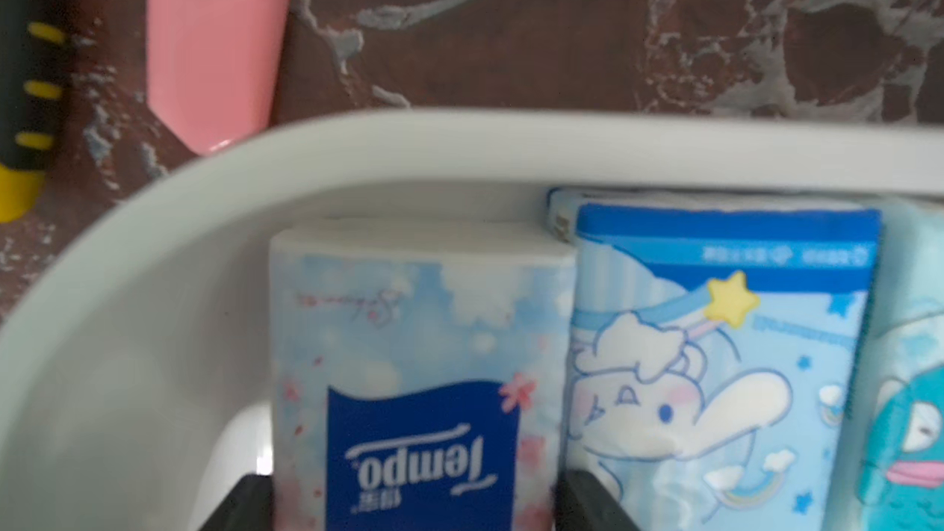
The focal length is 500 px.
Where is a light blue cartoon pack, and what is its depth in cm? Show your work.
Position in the image: (721, 293)
Endpoints: (569, 393), (842, 404)
Span in the image = sqrt((842 - 569)**2 + (404 - 393)**2) = 273 px
True span ~ 5.0 cm
Depth = focal length * true span / span in the image = 500 * 5.0 / 273 = 9.2 cm
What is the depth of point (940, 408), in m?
0.091
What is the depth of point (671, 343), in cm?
8.6
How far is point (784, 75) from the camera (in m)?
0.112
